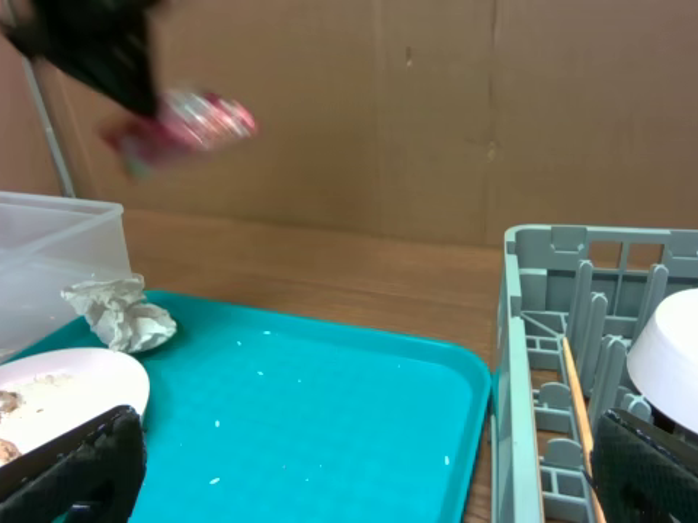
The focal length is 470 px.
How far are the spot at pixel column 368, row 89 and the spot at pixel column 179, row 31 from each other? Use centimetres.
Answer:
31.5
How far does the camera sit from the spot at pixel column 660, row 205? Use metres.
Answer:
0.520
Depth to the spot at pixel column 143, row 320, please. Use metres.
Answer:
0.441
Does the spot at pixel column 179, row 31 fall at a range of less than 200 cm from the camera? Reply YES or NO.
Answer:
YES.
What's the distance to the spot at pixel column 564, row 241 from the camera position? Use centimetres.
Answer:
41.0
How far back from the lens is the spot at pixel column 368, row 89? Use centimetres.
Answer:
60.6
